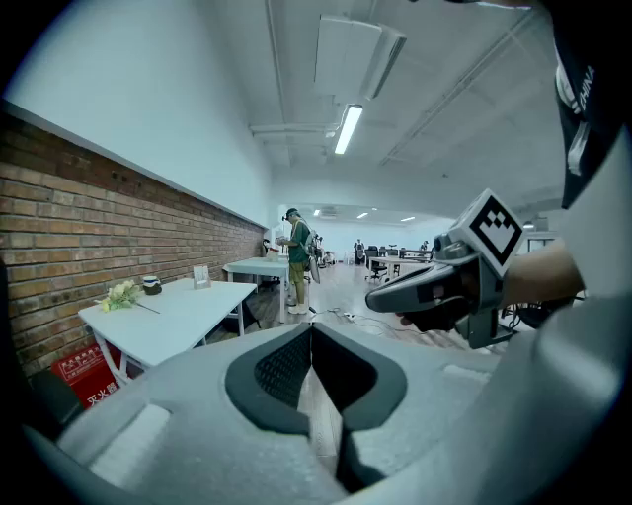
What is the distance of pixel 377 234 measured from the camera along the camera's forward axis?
5047mm

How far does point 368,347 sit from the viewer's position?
0.070 m

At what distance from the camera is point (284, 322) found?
73.89 inches

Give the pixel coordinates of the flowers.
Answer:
(120, 293)

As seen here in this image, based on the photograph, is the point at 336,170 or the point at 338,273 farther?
the point at 338,273

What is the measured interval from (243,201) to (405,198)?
4.110 m

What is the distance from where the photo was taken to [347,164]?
3.586m

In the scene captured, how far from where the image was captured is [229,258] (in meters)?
1.878

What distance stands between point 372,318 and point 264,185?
3.142 m

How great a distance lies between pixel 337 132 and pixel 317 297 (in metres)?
3.080

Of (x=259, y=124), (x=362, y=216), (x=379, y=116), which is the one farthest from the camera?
(x=362, y=216)

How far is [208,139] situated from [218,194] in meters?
0.543

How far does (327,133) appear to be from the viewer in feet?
6.493

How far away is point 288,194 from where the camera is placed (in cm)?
358.8

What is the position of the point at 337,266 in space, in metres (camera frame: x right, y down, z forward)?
(0.836, 0.625, 5.264)

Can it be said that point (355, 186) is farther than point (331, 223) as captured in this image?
No

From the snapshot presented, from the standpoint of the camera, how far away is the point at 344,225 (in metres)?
5.031

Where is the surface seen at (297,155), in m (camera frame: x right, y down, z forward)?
(-0.384, -2.255, 3.211)
